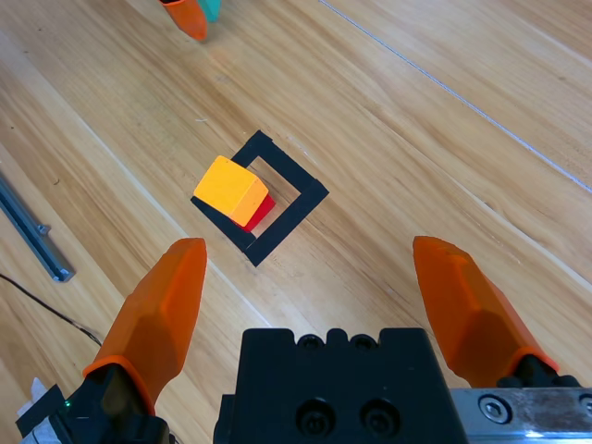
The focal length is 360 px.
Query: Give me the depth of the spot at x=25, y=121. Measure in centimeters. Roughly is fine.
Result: 43 centimeters
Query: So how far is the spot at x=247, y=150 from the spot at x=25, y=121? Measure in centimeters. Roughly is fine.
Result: 29 centimeters
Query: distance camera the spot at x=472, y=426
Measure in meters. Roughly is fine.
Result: 0.07 meters
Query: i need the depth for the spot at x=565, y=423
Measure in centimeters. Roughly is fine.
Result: 7 centimeters
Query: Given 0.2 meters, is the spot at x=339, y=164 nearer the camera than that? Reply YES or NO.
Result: NO
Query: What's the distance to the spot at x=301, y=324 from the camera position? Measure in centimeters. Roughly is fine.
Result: 33 centimeters
